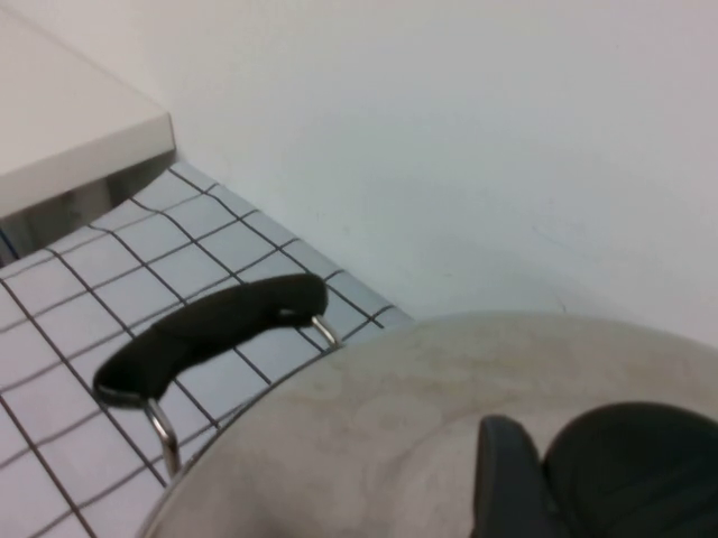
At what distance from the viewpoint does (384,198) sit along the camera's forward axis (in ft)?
1.28

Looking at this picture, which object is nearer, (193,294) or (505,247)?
(505,247)

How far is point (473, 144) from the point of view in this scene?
0.32 m

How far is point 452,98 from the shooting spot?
320mm

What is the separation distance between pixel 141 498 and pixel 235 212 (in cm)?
23.4

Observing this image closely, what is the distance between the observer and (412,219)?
38.1 centimetres

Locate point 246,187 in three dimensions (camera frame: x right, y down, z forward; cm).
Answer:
(-8.2, -7.1, 50.4)

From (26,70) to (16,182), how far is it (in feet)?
0.54

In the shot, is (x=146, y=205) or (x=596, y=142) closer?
(x=596, y=142)

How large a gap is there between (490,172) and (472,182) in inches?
0.53

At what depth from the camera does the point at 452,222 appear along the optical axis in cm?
35.7

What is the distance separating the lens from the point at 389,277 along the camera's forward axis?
42.2cm

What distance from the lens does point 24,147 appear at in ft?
1.67

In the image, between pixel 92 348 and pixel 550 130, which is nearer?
pixel 550 130

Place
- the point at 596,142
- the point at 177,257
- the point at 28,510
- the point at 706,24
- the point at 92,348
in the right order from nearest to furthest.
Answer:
the point at 706,24 < the point at 596,142 < the point at 28,510 < the point at 92,348 < the point at 177,257

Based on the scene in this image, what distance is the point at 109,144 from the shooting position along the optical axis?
1.745 ft

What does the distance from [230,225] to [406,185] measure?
17.0 cm

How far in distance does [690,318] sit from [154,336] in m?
0.21

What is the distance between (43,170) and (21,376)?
186mm

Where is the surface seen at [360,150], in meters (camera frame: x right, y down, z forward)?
(0.002, -0.076, 0.387)

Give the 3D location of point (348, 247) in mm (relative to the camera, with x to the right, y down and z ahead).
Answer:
(-6, -24, 440)

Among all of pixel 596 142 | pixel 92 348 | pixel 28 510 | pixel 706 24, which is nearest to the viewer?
pixel 706 24

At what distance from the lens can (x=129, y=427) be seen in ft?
1.19
